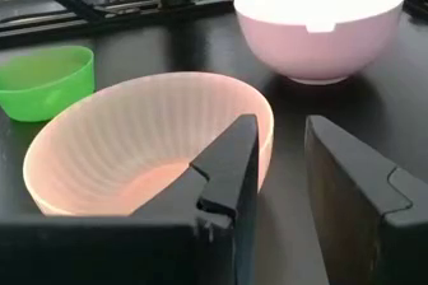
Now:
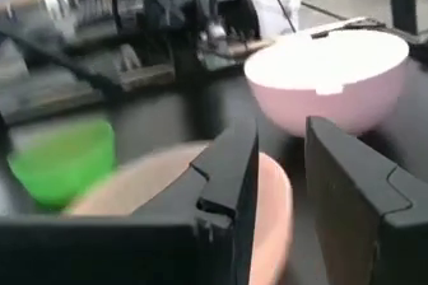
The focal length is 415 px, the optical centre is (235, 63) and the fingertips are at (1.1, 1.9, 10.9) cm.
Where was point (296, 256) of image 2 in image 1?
[273, 184]
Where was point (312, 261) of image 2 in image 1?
[294, 198]
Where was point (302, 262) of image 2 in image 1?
[280, 192]
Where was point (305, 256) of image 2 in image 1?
[283, 185]
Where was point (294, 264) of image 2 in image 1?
[271, 191]
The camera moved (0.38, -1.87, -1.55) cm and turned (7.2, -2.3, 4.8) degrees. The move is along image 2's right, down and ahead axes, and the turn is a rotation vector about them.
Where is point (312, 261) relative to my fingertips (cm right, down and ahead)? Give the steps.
Same point in image 1: (294, 198)
Lens distortion: small, but the parallax is too slight for a reliable depth
Depth by eye ≈ 32.2 cm
Right of the camera ≈ 6.1 cm
Down from the camera ≈ 15.6 cm
From the fingertips = (right, down, depth) − fingertips = (6.1, 15.6, 32.2) − (1.1, 1.9, 10.9) = (5.0, 13.7, 21.3) cm
Between the fingers? no
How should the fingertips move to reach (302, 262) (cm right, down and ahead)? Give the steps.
Same point in image 1: (280, 192)
Lens distortion: small, but the parallax is too slight for a reliable depth
Depth by eye ≈ 32.3 cm
Right of the camera ≈ 5.3 cm
Down from the camera ≈ 15.7 cm
From the fingertips = (right, down, depth) − fingertips = (5.3, 15.7, 32.3) − (1.1, 1.9, 10.9) = (4.2, 13.8, 21.4) cm
Between the fingers? no
